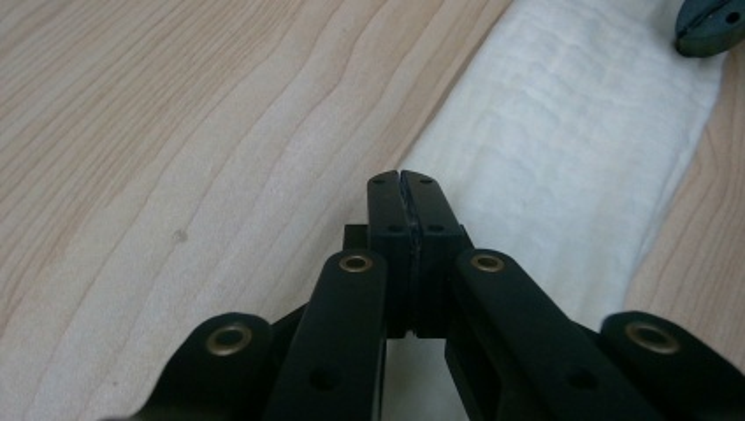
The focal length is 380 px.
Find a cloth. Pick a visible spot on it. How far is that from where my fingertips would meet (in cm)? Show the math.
Where the fingertips would meet: at (406, 217), depth: about 11.2 cm
Cloth: at (561, 165), depth: about 12.3 cm
Forward = object depth - fingertip depth = 12.3 - 11.2 = 1.1 cm
Right of the fingertips: about 5.1 cm
Down from the fingertips: about -1.7 cm
Total distance = sqrt(forward^2 + right^2 + down^2) = sqrt(1.1^2 + 5.1^2 + (-1.7)^2) = 5.5 cm
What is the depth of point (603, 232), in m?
0.115
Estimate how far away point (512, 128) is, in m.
0.127
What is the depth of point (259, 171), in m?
0.120
